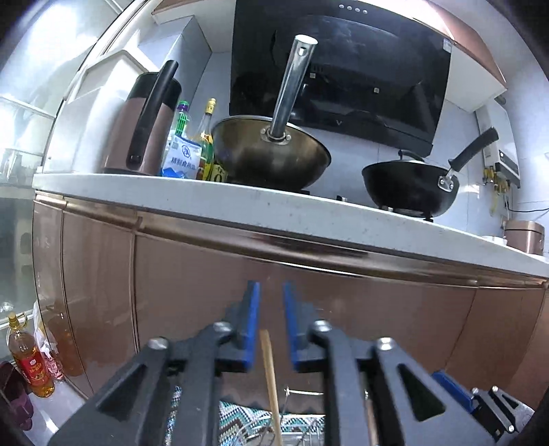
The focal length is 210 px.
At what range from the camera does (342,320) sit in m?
0.243

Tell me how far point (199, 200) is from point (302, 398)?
0.333m

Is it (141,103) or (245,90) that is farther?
(245,90)

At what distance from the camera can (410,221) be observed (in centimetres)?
22.2

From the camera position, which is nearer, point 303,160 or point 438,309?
point 438,309

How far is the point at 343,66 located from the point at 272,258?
0.626m

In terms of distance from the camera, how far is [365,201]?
2.594 ft

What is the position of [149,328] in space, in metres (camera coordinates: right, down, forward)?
(-0.196, 0.157, 0.271)

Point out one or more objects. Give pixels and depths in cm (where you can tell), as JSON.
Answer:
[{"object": "wooden chopstick", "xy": [269, 370]}, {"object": "brass wok", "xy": [270, 154], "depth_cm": 43.4}, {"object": "wire holder", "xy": [302, 426]}, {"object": "white counter", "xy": [274, 205], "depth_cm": 23.7}]

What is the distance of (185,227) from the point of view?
0.256m

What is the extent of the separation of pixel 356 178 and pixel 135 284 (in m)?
0.817

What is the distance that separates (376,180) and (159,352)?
59.2 cm

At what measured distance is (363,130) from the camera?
2.410 feet

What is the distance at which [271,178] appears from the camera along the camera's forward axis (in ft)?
1.636

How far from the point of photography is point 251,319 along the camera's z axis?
8.7 centimetres

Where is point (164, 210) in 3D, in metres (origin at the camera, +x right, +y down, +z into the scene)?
(-0.143, -0.027, 0.253)

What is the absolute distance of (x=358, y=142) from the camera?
783 mm

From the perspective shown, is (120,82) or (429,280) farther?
(120,82)
